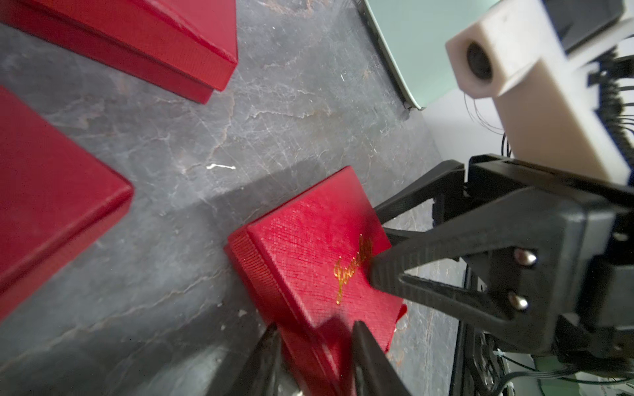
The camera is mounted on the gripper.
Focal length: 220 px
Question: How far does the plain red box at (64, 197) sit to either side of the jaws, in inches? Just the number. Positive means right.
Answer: -2.2

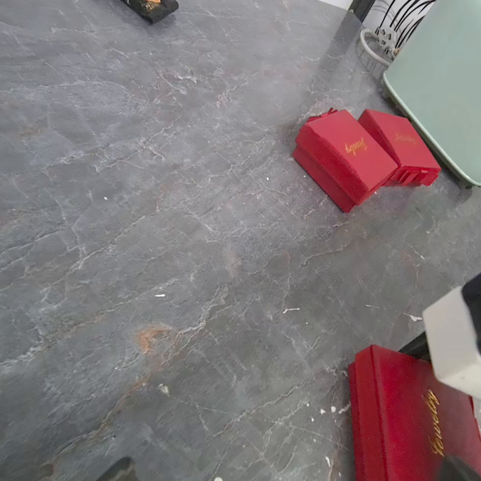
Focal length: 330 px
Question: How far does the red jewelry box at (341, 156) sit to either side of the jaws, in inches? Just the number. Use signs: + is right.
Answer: 2.0

